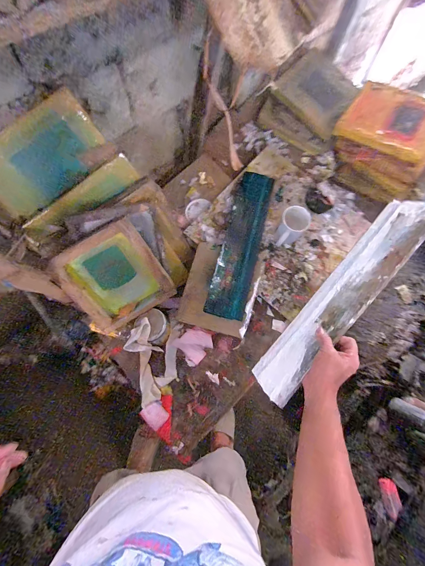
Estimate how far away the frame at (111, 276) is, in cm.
73.4
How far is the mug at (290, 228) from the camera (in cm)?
79.1
